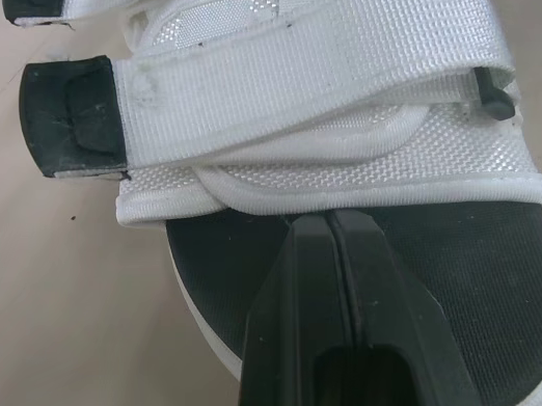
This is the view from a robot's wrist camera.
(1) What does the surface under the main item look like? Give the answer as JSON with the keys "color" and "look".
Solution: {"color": "beige", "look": "smooth with a few dark specks"}
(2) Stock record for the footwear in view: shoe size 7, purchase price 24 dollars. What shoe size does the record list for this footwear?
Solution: The record lists it as shoe size 7.
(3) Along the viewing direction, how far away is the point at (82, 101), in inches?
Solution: Around 3.5 in
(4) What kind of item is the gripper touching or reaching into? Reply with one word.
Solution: Sandal
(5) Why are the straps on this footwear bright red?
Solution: They're white, not red.
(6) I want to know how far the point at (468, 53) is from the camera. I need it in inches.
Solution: Around 2.9 in
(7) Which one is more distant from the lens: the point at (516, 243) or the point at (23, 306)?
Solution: The point at (23, 306)
